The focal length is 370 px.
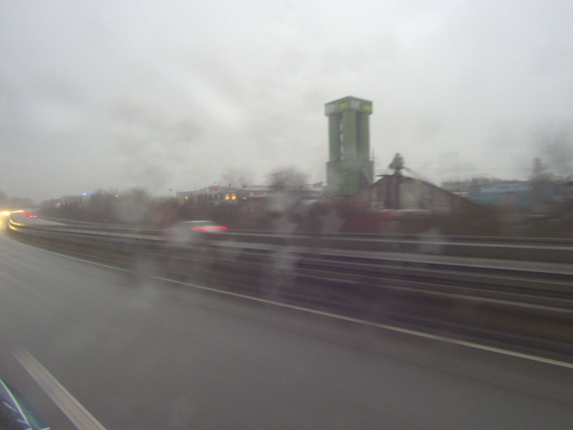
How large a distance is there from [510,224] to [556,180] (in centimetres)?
432

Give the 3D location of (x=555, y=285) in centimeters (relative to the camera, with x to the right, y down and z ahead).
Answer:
(340, 86, 450)

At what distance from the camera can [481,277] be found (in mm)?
5185

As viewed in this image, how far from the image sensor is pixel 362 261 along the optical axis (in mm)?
7229

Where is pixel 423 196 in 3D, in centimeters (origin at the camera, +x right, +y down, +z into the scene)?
(2645, -338, 6988)

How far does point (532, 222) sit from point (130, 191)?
6479 cm

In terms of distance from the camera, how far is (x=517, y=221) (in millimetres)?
18069

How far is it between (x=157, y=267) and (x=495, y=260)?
9310 millimetres

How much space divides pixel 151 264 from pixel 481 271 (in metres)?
9.66

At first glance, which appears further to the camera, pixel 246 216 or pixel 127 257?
pixel 246 216

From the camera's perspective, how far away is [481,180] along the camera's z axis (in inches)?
818

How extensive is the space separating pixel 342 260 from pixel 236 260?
2.80 m

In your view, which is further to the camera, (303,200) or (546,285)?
(303,200)

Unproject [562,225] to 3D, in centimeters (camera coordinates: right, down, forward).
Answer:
(1302, 47, 1680)

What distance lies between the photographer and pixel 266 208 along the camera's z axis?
129 feet

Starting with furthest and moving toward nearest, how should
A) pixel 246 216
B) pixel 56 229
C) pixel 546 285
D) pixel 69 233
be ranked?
pixel 246 216, pixel 56 229, pixel 69 233, pixel 546 285

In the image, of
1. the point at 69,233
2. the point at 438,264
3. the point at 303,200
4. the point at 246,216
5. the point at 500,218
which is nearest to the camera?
the point at 438,264

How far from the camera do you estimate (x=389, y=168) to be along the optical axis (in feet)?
242

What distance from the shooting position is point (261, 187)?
42557 mm

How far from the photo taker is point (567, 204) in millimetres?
19314

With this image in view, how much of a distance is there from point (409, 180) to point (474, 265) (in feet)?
229

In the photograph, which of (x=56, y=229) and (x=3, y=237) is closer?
(x=56, y=229)

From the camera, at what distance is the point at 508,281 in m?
4.93
